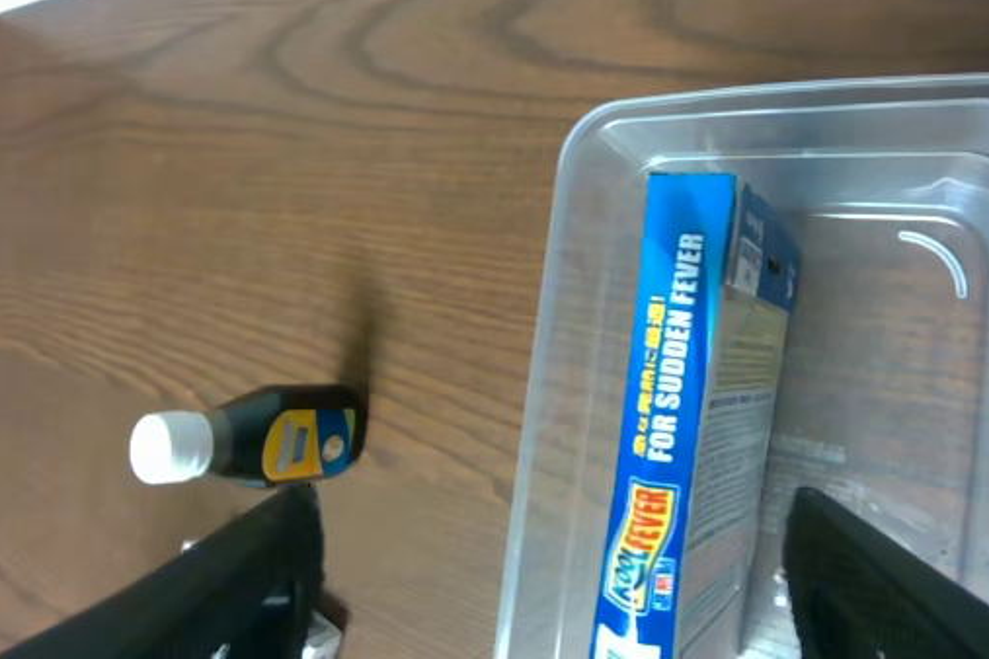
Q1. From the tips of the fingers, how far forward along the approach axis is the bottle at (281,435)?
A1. Around 180 millimetres.

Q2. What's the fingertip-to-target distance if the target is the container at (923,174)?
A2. Around 167 millimetres.

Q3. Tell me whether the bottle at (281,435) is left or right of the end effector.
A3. Left.

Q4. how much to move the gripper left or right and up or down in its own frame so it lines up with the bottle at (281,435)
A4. Left 133 millimetres, down 114 millimetres.

